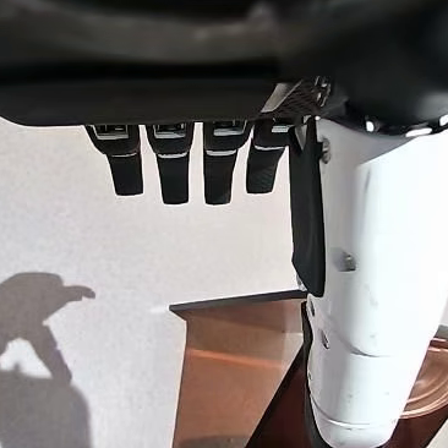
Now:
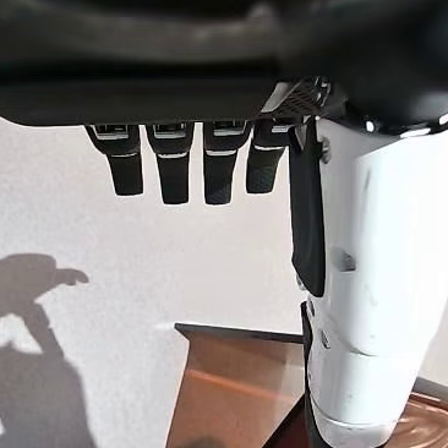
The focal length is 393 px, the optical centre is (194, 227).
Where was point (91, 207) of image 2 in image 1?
[68, 199]
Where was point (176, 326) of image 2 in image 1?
[171, 307]
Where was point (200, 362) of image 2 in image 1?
[199, 341]
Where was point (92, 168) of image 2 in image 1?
[65, 159]
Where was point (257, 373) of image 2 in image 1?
[258, 344]
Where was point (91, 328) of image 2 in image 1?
[84, 320]
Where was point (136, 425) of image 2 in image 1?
[142, 410]
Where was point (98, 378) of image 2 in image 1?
[97, 369]
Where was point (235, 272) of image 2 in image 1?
[224, 248]
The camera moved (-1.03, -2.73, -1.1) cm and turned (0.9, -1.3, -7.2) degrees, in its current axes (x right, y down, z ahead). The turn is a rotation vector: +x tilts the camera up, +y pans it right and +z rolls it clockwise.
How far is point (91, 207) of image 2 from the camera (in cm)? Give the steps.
Same point in image 1: (68, 199)
Lens distortion: small
Corrected for the turn = (68, 199) rotated by (-0.9, 1.3, 7.2) degrees = (82, 190)
Parallax in y = 190 - 207 = -17 px
Pixels from centre = 190 - 227 = -37 px
Depth = (focal length · move down - pixels from centre · move ahead) / parallax = (393 · (-2.73) - (-37) · (-1.1)) / (-17) = (-1072.89 - 40.7) / (-17) = -1113.59 / (-17) = 65.5 cm
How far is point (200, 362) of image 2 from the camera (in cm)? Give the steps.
Same point in image 1: (199, 341)
Lens distortion: small
Corrected for the turn = (199, 341) rotated by (-0.9, 1.3, 7.2) degrees = (193, 348)
Parallax in y = 348 - 362 = -14 px
Pixels from centre = 348 - 227 = 121 px
Depth = (focal length · move down - pixels from centre · move ahead) / parallax = (393 · (-2.73) - 121 · (-1.1)) / (-14) = (-1072.89 - (-133.1)) / (-14) = -939.79 / (-14) = 67.1 cm
